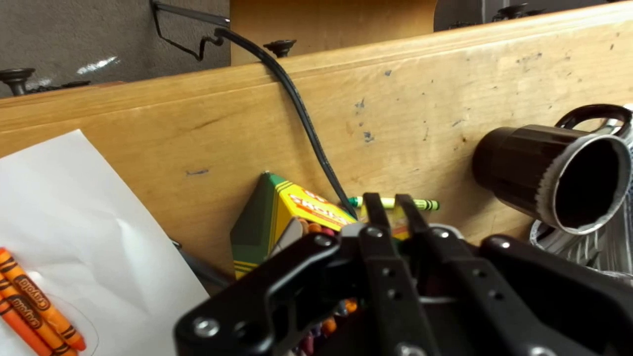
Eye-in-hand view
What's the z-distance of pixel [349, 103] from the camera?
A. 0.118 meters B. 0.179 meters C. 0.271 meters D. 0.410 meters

C

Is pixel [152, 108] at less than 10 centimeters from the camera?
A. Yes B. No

B

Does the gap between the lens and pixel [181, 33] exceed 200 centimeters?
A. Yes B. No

B

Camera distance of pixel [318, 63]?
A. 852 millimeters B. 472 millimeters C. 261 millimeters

C

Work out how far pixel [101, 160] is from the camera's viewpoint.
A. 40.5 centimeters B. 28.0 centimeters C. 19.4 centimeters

C

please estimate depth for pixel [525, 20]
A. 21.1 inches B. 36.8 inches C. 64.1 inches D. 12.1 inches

D

